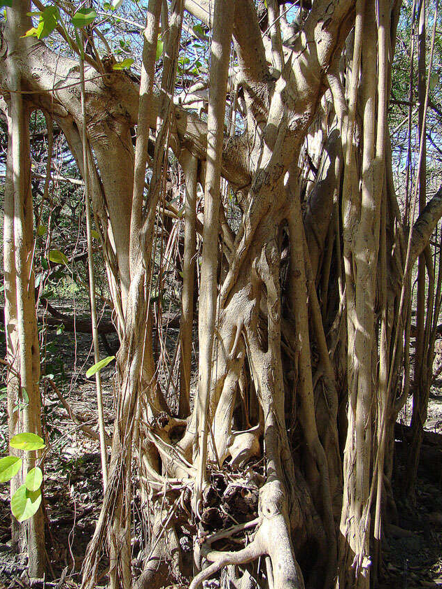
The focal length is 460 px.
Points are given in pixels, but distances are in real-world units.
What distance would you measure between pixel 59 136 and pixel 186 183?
1.09 metres

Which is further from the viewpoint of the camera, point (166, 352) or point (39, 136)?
point (39, 136)

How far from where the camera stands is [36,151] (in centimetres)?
359

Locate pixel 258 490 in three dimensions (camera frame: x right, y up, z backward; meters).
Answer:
(0.14, -0.72, -1.72)

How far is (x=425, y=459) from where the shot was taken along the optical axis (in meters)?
3.30

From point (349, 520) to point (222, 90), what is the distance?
1550 millimetres

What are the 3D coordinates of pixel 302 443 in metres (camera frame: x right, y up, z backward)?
(0.38, -0.69, -2.16)

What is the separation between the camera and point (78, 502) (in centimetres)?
243

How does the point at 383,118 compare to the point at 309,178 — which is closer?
the point at 383,118

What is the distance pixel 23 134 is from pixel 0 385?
132 centimetres

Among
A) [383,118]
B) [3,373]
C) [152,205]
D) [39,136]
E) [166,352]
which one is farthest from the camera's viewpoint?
[39,136]

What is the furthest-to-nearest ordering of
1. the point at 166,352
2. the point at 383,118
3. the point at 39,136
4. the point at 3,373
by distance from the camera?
the point at 39,136 → the point at 3,373 → the point at 166,352 → the point at 383,118

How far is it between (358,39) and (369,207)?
0.58 metres

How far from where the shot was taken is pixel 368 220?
1.66 metres

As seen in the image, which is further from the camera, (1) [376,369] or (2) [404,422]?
(2) [404,422]

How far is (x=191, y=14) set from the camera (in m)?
2.52

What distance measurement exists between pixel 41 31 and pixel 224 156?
87 centimetres

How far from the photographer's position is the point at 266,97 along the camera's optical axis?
201cm

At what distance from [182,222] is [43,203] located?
0.65 metres

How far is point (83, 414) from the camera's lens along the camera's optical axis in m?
3.08

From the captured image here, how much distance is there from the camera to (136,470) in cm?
195

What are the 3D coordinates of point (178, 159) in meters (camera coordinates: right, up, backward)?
(-0.18, 0.59, -2.00)

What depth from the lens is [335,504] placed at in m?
2.22
